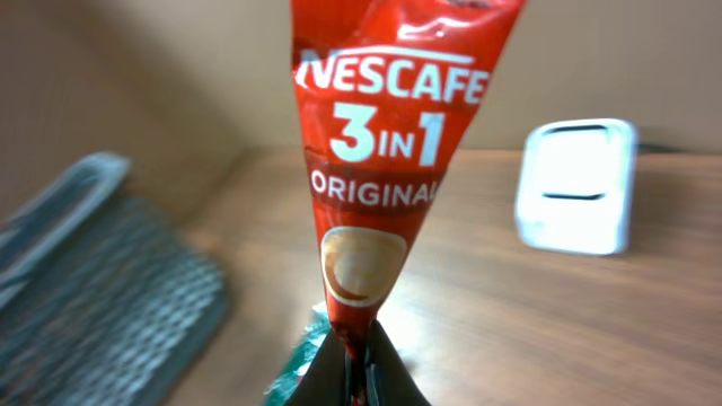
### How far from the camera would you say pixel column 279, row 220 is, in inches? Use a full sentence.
Along the camera's viewing axis, pixel column 279, row 220 is 27.9 inches out.

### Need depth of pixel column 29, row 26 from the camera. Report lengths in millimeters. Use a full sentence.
The camera is separated from pixel column 29, row 26 by 693 millimeters.

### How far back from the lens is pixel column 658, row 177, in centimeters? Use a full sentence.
The depth of pixel column 658, row 177 is 39.6 centimeters.

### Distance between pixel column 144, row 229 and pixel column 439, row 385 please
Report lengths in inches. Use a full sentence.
Measured point to point, pixel column 144, row 229 and pixel column 439, row 385 are 16.7 inches apart.

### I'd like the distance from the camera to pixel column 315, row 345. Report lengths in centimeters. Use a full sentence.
Relative to the camera, pixel column 315, row 345 sits at a depth of 45.7 centimeters.

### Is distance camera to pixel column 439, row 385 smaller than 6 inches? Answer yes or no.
No.

